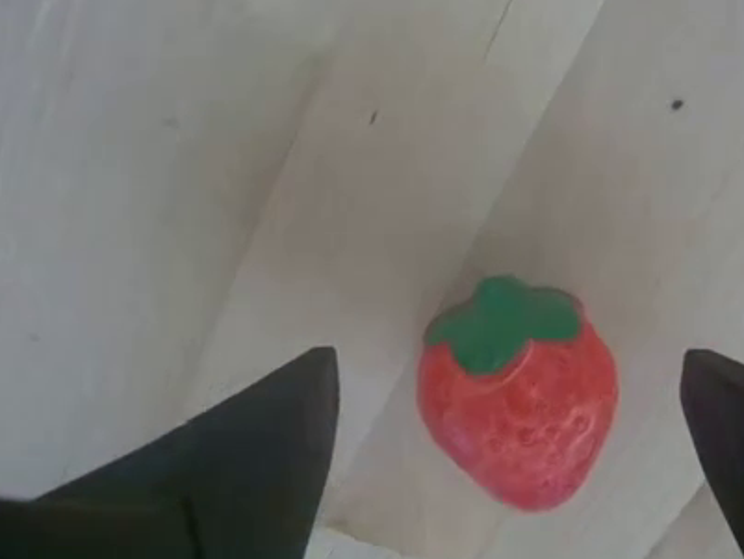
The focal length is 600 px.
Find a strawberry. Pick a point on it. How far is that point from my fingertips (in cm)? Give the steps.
Where the fingertips would meet: pixel (500, 387), depth ~ 10.9 cm
Strawberry: pixel (514, 366), depth ~ 11.3 cm
Forward = object depth - fingertip depth = 11.3 - 10.9 = 0.4 cm
Right of the fingertips ~ 0.3 cm
Down from the fingertips ~ -0.3 cm
Straight-line distance = sqrt(forward**2 + right**2 + down**2) = sqrt(0.4**2 + 0.3**2 + (-0.3)**2) = 0.6 cm
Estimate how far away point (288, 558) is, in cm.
9.3
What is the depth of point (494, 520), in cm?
17.2
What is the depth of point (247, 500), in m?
0.075
